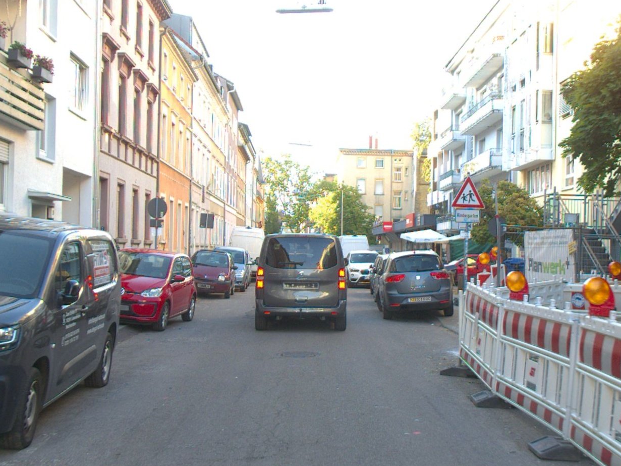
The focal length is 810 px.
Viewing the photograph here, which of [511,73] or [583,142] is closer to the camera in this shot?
[583,142]

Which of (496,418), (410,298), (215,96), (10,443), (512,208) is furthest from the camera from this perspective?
(215,96)

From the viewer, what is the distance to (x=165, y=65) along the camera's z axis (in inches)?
1427

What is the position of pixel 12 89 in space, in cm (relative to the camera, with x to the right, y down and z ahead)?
(-577, -265, 1596)

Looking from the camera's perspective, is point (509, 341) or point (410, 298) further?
point (410, 298)

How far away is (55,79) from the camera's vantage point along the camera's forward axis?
19889 millimetres

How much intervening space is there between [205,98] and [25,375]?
149ft

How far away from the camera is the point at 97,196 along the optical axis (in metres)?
23.7

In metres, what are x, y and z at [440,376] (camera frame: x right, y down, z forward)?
(1.70, 1.78, 10.57)

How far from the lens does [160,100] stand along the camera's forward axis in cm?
3424

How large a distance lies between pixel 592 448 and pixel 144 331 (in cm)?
1159

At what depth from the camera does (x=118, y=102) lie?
87.7ft

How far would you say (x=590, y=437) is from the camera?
20.0 ft

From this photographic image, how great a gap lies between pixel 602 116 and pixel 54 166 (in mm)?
13368

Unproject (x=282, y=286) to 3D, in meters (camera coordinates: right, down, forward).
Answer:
(-0.53, 0.97, 15.62)

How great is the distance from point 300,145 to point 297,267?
2993 centimetres

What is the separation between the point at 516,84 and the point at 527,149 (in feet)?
10.9

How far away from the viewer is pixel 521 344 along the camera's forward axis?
26.5 feet

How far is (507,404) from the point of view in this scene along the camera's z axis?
27.8ft

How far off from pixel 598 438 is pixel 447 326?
12435 millimetres

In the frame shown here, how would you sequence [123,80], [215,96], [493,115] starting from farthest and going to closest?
[215,96] > [493,115] > [123,80]

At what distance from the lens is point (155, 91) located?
32.3 metres
